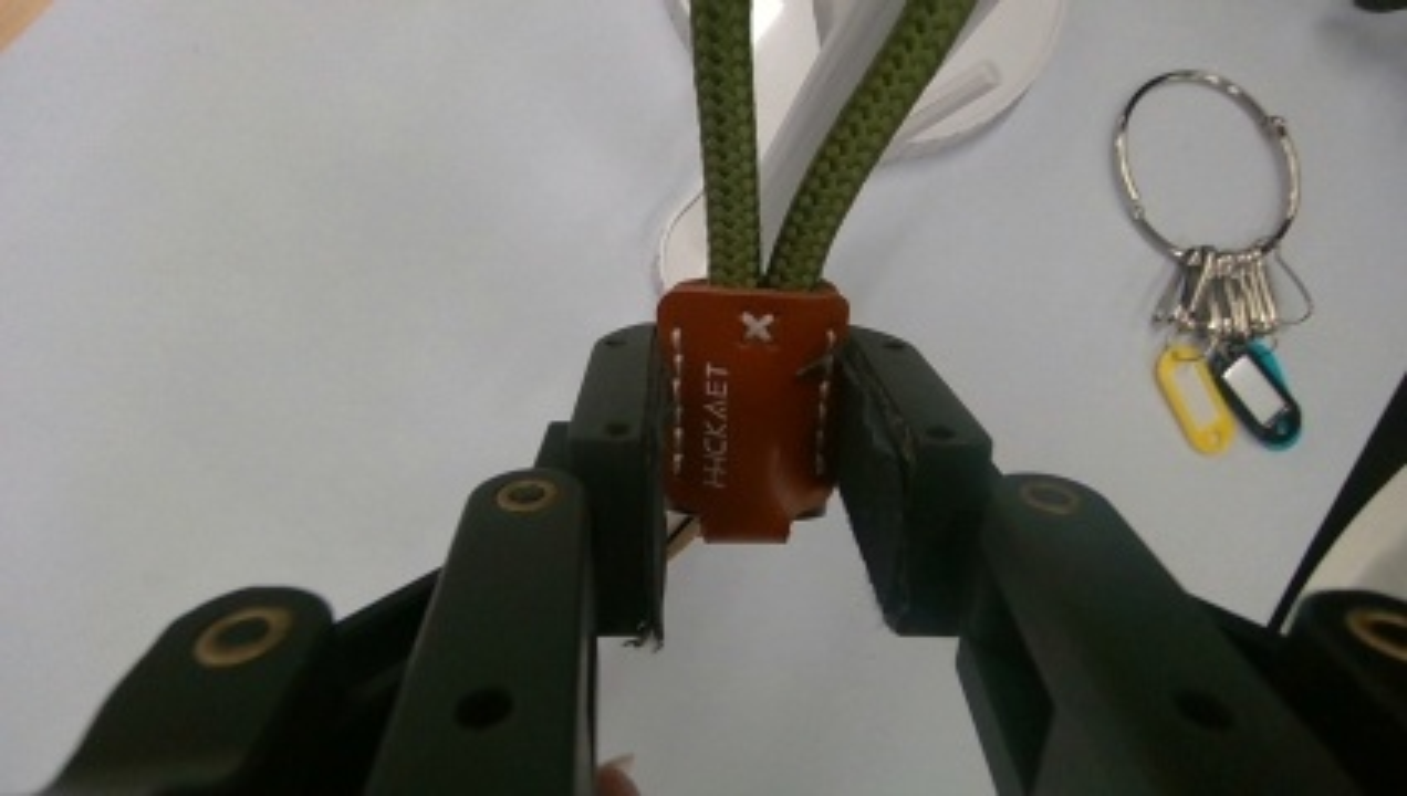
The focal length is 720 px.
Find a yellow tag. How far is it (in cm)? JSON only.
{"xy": [1186, 373], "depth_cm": 29.5}
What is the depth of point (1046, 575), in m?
0.07
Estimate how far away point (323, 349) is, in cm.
24.6
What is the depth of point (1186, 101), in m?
0.31
